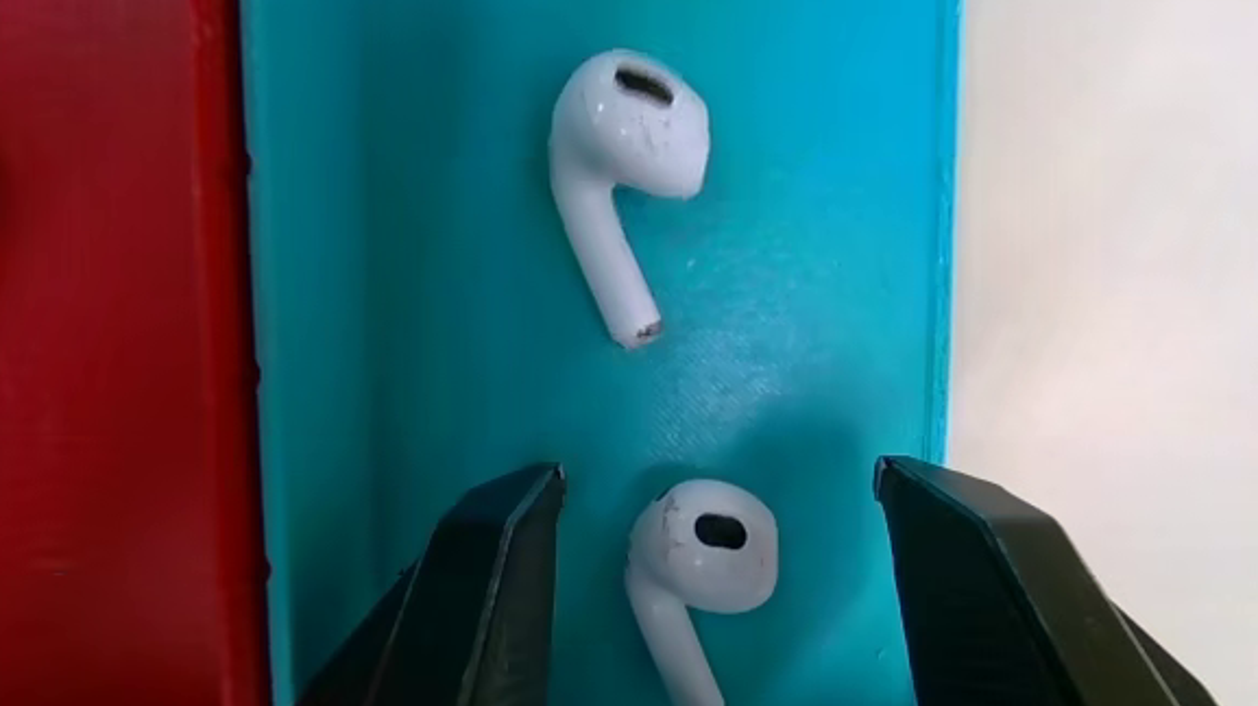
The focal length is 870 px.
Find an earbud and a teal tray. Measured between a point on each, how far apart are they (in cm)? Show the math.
Earbud: pixel (705, 543), depth ~ 10.5 cm
Teal tray: pixel (849, 40), depth ~ 11.1 cm
Gap across the image ~ 6.7 cm
Depth gap = 11.1 - 10.5 = 0.6 cm
Straight-line distance = sqrt(gap across the image**2 + depth gap**2) = sqrt(6.7**2 + 0.6**2) = 6.7 cm
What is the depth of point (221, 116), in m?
0.071
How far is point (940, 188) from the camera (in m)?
0.116
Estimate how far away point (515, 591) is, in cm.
7.4
